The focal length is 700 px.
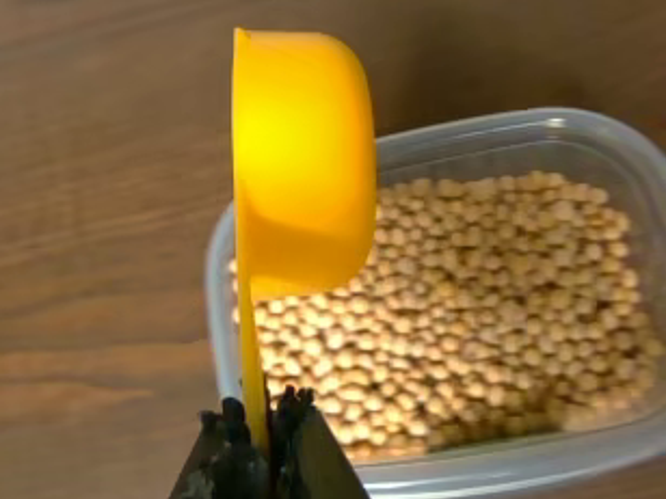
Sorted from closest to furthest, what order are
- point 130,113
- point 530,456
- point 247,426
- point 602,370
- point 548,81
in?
point 247,426
point 530,456
point 602,370
point 548,81
point 130,113

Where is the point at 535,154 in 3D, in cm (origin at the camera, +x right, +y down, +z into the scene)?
(7.1, -3.4, 26.0)

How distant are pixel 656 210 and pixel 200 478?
0.204m

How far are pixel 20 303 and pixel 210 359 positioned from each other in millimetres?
104

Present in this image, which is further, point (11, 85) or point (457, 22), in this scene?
point (11, 85)

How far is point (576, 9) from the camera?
0.342 metres

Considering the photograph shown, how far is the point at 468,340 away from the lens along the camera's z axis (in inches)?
10.15

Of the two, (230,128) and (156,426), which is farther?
(230,128)

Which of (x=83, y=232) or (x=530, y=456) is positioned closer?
(x=530, y=456)

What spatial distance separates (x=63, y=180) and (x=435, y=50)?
19.9 cm

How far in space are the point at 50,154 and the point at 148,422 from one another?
5.97 inches

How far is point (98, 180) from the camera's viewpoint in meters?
0.348

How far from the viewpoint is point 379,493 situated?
0.224 metres

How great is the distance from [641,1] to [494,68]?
7.3 cm

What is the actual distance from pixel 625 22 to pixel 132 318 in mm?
267

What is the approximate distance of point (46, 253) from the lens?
340 mm

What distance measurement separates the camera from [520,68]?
13.27 inches

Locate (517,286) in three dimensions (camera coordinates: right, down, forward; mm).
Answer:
(65, 13, 262)

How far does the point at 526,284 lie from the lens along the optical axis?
26.3cm

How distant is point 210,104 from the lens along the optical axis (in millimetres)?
353

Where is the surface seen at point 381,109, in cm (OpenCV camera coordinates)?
(2.2, -6.8, 34.0)

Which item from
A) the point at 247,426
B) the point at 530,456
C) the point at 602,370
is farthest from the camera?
the point at 602,370

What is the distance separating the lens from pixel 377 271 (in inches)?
10.14
